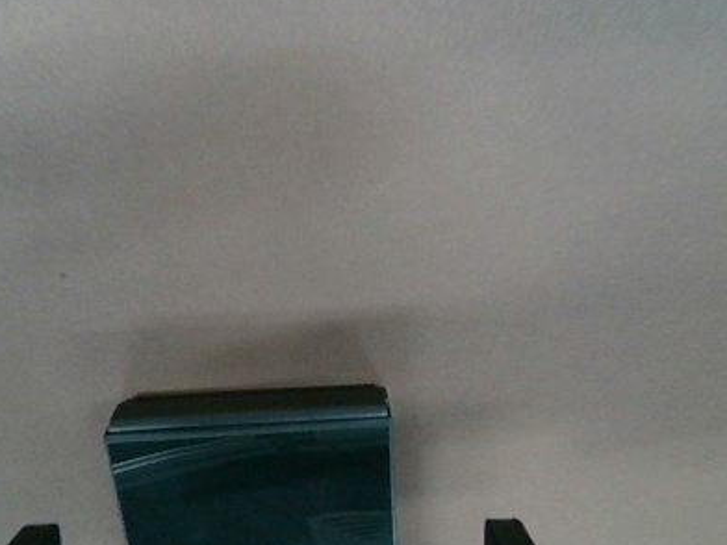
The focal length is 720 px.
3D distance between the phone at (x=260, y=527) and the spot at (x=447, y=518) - 55 millimetres.
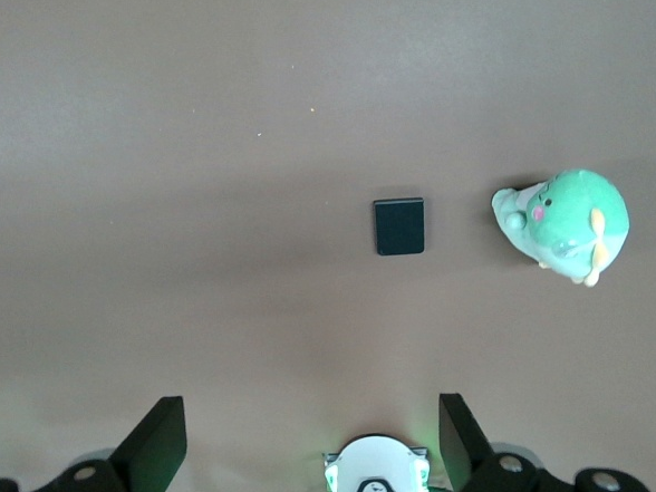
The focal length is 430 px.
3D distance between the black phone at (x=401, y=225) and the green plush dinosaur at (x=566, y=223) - 232 millimetres.
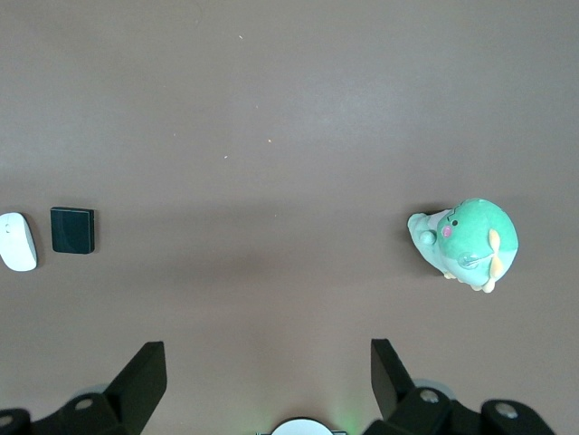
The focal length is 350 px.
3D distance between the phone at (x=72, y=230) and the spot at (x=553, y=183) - 873 millimetres.
